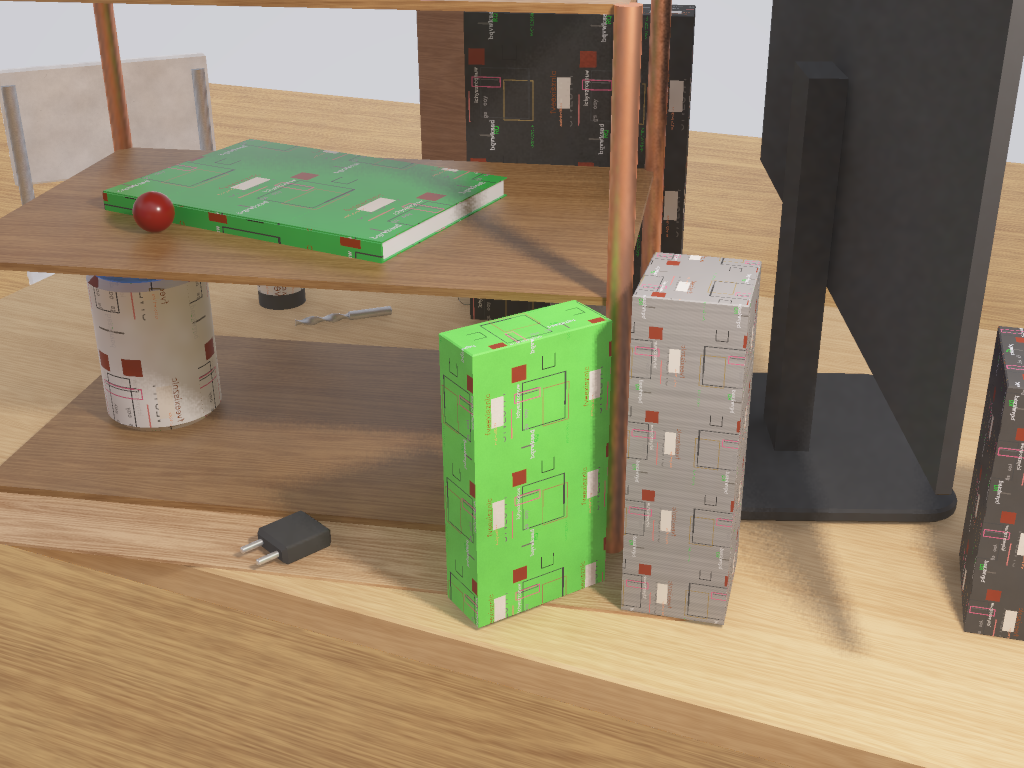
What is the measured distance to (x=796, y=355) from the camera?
0.891 meters

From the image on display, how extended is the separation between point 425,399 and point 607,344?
321 millimetres

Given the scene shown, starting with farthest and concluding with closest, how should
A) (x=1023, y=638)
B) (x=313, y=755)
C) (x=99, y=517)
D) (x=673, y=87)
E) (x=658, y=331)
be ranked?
(x=313, y=755) → (x=673, y=87) → (x=99, y=517) → (x=1023, y=638) → (x=658, y=331)

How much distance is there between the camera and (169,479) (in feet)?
2.960

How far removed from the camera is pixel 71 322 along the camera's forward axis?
3.890 ft

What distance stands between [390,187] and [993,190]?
0.469 meters

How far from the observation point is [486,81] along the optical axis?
3.564 ft

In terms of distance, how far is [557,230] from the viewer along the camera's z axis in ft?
2.845

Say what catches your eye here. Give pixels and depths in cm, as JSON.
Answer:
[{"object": "box", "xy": [687, 433], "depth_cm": 70.3}, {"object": "plug", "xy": [290, 538], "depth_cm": 81.5}]

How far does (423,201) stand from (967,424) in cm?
45.8

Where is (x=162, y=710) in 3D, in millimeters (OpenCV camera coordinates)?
(-571, 533, 2069)

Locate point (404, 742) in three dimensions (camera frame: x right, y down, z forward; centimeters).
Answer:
(-16.9, 56.5, 199.6)

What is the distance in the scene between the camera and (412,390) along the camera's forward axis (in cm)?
103.1

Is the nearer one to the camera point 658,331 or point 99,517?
point 658,331

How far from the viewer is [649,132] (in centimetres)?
98.4

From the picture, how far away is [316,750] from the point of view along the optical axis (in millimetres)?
1981

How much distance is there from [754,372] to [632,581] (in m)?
0.370

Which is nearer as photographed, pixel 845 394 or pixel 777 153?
pixel 845 394
